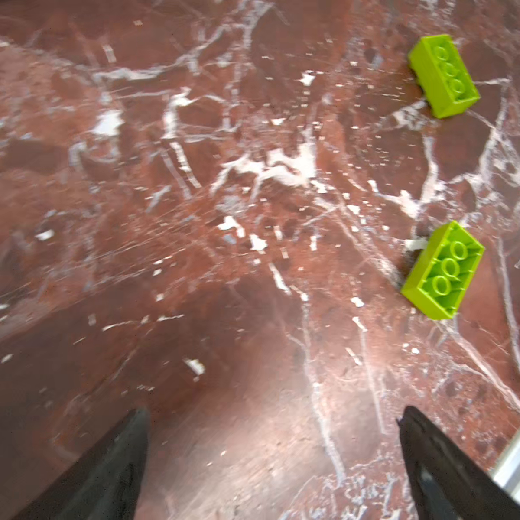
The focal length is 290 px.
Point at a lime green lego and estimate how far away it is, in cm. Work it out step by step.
Pixel: (436, 62)
Endpoints: (421, 85), (463, 64)
Size in the image = sqrt((463 - 421)**2 + (85 - 64)**2) = 47 px
True size ~ 4.0 cm
Depth = focal length * true size / size in the image = 290 * 4.0 / 47 = 24.7 cm
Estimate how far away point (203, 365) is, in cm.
17.8
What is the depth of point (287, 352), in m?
0.192
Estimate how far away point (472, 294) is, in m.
0.239
